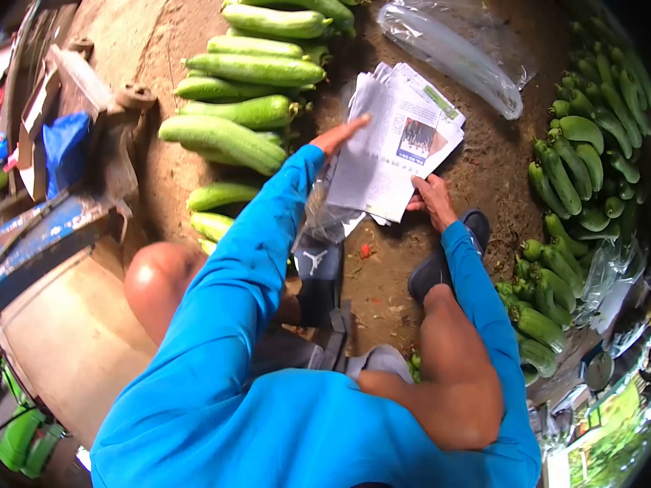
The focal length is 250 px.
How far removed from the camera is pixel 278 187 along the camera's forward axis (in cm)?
34.5

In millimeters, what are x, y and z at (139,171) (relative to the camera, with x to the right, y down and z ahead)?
(-595, -242, 617)

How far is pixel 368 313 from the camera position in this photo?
27.04 inches

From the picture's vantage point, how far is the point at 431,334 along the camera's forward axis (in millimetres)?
311

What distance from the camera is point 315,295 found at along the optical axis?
1.874ft

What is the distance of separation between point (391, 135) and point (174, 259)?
0.464 m

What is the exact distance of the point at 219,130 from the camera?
378 millimetres

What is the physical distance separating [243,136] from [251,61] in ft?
0.488

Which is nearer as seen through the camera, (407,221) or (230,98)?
(230,98)

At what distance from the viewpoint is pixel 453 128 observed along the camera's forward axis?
447 millimetres

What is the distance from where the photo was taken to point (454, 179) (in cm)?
50.5

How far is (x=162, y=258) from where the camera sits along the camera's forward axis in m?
0.253

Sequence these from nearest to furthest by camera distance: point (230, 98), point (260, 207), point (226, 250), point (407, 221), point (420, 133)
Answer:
1. point (226, 250)
2. point (260, 207)
3. point (230, 98)
4. point (420, 133)
5. point (407, 221)

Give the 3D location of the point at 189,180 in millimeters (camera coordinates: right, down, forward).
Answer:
(-365, -177, 587)

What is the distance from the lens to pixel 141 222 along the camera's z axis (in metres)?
0.684

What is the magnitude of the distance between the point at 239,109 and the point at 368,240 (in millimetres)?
410

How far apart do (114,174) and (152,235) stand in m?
0.293

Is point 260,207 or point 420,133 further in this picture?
point 420,133

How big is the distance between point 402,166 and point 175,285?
47.8cm

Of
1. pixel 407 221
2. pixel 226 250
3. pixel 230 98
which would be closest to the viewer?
pixel 226 250

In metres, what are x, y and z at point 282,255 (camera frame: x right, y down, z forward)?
(-0.057, 0.015, 0.327)

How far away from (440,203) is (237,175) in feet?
1.652

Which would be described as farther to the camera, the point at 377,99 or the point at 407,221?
the point at 407,221
